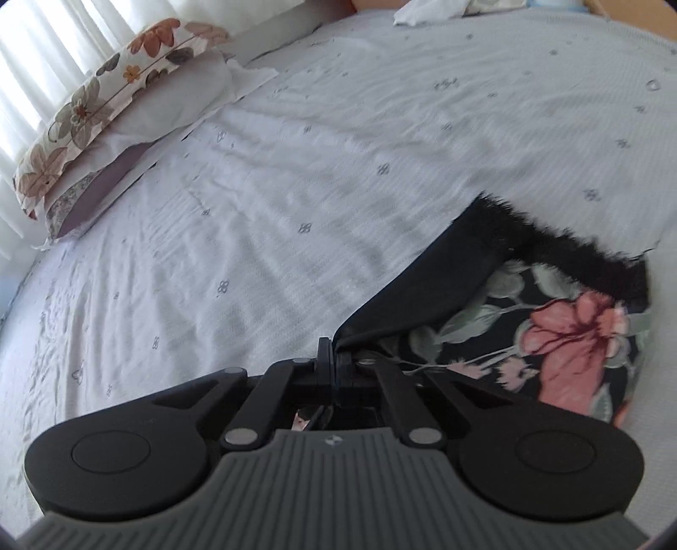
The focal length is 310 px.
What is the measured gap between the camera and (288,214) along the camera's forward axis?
273 millimetres

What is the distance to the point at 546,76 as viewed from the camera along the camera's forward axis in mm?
247

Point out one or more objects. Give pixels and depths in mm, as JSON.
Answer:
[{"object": "pants", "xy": [550, 334], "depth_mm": 127}, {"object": "bed sheet", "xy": [295, 190], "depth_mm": 292}]

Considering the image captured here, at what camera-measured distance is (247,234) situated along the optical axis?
0.921ft

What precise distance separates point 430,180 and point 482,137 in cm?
7.1

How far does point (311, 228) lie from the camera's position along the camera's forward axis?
0.816 ft

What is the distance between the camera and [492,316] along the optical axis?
0.148 m

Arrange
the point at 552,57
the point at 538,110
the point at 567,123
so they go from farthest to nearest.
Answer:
the point at 552,57 → the point at 538,110 → the point at 567,123

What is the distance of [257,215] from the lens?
0.294 metres

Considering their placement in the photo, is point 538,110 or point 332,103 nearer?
point 538,110

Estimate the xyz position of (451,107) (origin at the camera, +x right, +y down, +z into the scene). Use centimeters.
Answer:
(11.9, -16.5, 27.6)

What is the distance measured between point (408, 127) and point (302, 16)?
118.8cm

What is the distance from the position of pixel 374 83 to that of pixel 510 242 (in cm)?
34.0

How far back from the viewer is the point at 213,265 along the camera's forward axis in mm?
274

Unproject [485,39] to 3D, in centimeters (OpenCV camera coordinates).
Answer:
(23.3, -35.8, 35.4)

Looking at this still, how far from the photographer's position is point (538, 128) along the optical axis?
0.211 metres

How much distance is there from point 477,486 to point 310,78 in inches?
25.05

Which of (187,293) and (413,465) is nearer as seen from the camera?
(413,465)
